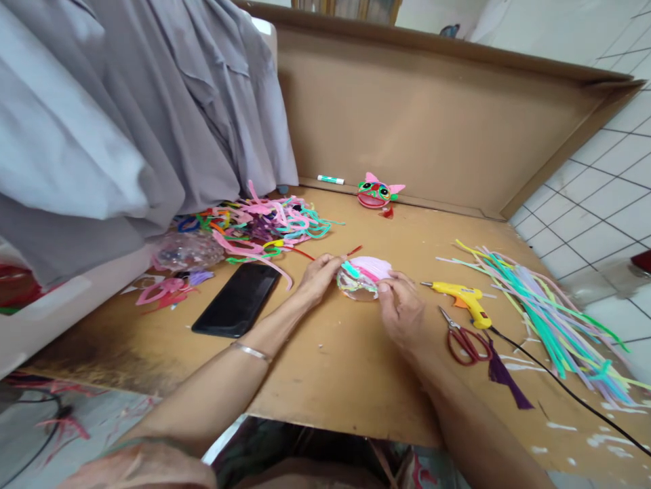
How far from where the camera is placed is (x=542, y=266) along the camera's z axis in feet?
1.695

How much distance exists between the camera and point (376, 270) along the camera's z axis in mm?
343

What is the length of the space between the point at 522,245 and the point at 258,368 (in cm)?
79.0

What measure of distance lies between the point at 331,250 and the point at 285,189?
14.88 inches

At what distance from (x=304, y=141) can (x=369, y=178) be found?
29.1 centimetres

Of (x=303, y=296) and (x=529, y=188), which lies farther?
(x=529, y=188)

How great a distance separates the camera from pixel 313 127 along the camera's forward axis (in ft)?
2.274

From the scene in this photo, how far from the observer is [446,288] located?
410 millimetres

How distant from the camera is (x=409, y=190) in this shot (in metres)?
0.754

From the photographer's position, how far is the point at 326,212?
2.163 ft

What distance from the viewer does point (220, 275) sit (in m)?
0.429

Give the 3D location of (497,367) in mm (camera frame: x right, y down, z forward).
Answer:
(277, 262, 311)

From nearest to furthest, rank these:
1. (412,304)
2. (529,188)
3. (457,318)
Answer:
(412,304) < (457,318) < (529,188)

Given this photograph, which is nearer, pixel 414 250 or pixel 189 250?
pixel 189 250

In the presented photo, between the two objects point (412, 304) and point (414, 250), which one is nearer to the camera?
point (412, 304)

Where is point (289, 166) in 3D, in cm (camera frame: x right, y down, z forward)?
(-9.6, -28.7, 60.4)

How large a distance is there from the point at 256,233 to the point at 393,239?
34.6cm

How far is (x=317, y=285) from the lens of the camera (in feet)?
1.071

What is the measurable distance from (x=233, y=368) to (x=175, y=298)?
21.5 centimetres

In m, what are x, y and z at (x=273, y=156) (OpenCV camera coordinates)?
(-0.133, -0.306, 0.577)

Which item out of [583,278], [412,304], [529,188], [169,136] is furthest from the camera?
[529,188]

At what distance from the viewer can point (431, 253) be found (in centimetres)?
52.8

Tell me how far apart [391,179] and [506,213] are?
18.29 inches
